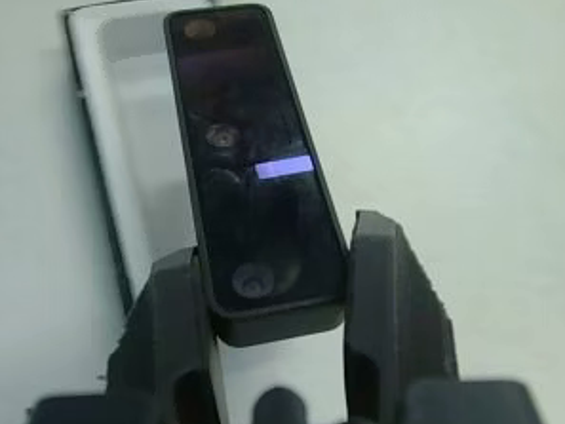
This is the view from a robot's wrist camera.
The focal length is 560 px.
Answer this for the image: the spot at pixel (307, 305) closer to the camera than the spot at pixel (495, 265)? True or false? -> True.
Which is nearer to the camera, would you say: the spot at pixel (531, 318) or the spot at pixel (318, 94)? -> The spot at pixel (531, 318).
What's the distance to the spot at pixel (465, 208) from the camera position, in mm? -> About 187 mm.
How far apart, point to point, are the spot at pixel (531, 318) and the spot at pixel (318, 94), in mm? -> About 103 mm.
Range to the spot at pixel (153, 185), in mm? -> About 179 mm.
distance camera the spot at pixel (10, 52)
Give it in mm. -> About 198 mm.
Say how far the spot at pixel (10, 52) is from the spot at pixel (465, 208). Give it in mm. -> About 162 mm.
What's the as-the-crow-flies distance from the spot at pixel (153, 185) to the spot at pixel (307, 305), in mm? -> About 88 mm.
